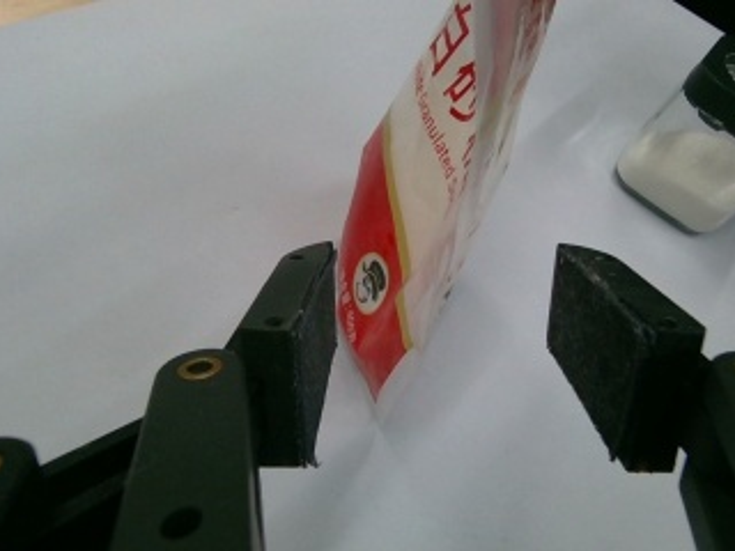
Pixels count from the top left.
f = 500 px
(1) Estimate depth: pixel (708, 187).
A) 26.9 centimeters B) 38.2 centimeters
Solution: A) 26.9 centimeters
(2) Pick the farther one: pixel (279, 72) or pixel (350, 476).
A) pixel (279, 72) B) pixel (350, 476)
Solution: A) pixel (279, 72)
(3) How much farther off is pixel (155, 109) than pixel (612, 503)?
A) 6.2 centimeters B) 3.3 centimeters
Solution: A) 6.2 centimeters
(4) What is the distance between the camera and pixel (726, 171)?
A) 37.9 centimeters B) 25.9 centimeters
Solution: B) 25.9 centimeters
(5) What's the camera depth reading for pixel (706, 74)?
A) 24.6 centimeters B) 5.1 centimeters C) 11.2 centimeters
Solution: A) 24.6 centimeters
